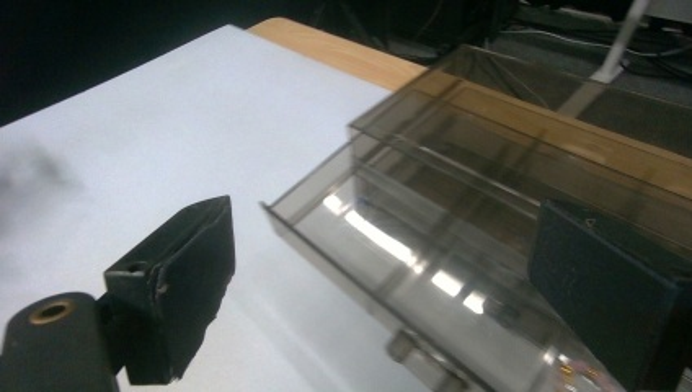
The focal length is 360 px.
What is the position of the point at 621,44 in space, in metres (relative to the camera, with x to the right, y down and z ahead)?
(0.997, -0.545, 1.274)

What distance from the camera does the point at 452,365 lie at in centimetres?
13.7

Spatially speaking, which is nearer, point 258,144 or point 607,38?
point 258,144

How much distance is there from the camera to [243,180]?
349 mm

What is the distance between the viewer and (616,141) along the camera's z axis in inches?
9.17

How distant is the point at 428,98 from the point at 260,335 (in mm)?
207

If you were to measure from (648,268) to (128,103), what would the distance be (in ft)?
1.810

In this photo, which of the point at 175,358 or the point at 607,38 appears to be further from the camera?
the point at 607,38

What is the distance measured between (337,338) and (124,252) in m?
0.204

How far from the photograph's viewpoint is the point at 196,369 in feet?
0.769

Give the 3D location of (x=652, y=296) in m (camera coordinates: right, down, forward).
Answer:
(0.053, 0.018, 0.061)

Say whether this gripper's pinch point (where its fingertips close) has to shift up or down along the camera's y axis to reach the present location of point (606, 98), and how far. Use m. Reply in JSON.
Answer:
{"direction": "up", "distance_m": 0.069}

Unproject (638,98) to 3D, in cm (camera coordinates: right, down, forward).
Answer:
(17.9, -5.9, 21.5)

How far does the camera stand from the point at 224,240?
0.273ft

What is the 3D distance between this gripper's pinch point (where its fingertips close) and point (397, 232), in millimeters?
154

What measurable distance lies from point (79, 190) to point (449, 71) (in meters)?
0.380

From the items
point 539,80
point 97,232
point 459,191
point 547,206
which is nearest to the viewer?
point 547,206

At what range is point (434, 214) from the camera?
0.220 meters

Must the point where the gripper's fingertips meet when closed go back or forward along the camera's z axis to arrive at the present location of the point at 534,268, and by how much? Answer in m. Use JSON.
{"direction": "back", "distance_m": 0.020}

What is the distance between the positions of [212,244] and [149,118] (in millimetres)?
436

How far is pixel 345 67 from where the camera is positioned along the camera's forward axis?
50.0 cm

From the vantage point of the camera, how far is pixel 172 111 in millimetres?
445

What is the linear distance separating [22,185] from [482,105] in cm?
47.3

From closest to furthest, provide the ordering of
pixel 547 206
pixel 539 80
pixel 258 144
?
1. pixel 547 206
2. pixel 539 80
3. pixel 258 144

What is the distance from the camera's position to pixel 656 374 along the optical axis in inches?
2.42

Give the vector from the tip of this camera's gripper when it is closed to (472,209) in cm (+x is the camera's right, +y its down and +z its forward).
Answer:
(6.1, 0.1, 8.1)

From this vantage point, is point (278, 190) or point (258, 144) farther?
point (258, 144)
